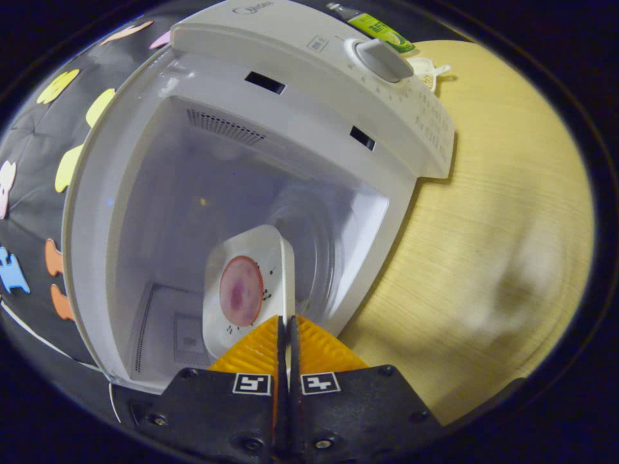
The point at x=401, y=289 appears at a camera distance of 16.8cm.
The depth gap between the point at x=400, y=101 and the farther point at x=405, y=261 is 7.9cm.
With the point at x=363, y=379 set to zero depth, the point at x=423, y=151 sits at 7.2cm.
Looking at the point at x=291, y=323 and the point at x=307, y=368, the one further back is the point at x=291, y=323.
